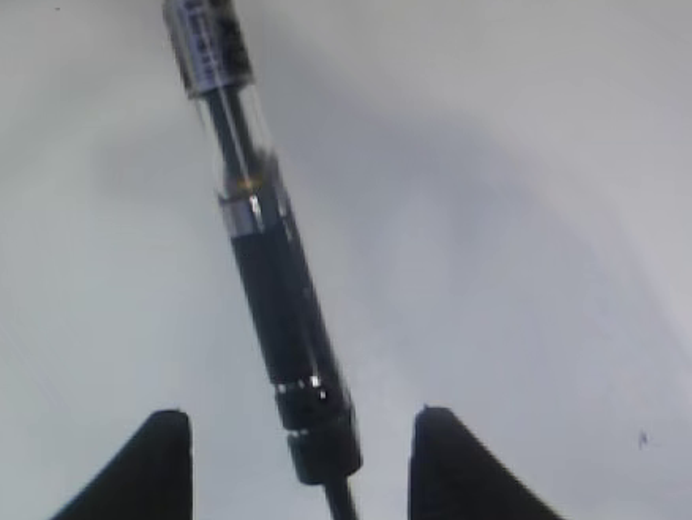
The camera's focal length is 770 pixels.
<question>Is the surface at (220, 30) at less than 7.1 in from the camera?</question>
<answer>Yep</answer>
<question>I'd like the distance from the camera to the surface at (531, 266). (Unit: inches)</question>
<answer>15.4 in</answer>
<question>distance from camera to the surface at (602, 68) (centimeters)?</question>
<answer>44.1 cm</answer>
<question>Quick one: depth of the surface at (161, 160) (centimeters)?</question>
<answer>32.6 cm</answer>
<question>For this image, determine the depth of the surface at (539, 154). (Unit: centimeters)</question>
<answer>41.0 cm</answer>
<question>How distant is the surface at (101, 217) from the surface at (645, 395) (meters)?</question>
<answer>0.275 m</answer>
